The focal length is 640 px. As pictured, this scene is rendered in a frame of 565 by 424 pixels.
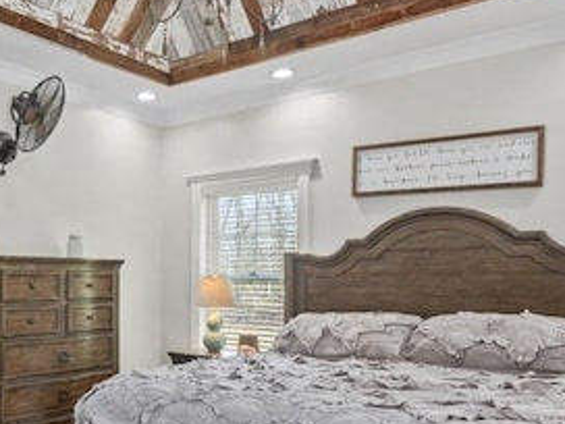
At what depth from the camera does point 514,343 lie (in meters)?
3.54

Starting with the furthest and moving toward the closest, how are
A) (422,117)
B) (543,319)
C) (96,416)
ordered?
(422,117)
(543,319)
(96,416)

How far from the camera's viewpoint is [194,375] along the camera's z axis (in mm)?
2988

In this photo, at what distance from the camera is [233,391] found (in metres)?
2.61

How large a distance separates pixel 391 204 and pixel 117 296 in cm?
201

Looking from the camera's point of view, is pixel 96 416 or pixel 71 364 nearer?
pixel 96 416

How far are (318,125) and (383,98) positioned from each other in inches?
19.4

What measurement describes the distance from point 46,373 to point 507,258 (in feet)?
9.66

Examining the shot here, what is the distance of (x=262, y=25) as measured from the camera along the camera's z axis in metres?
4.23

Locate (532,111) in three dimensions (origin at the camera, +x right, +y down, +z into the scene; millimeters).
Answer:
(1425, -568, 4264)

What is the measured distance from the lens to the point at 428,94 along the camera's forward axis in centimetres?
457

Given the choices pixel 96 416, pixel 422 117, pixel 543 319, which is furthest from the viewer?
pixel 422 117

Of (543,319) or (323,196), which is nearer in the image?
(543,319)

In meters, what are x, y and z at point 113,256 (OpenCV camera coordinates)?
(-1.40, 0.36, 5.10)

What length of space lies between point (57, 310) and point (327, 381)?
78.4 inches

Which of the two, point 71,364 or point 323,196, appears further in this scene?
point 323,196

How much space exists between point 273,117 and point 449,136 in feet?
4.41

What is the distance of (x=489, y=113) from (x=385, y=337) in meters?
1.56

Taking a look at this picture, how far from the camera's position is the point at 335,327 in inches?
159

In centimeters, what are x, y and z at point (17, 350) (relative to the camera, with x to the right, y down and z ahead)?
(-165, 86, 371)

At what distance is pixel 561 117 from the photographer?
4187mm

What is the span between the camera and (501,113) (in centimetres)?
434

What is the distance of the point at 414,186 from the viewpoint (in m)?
4.51
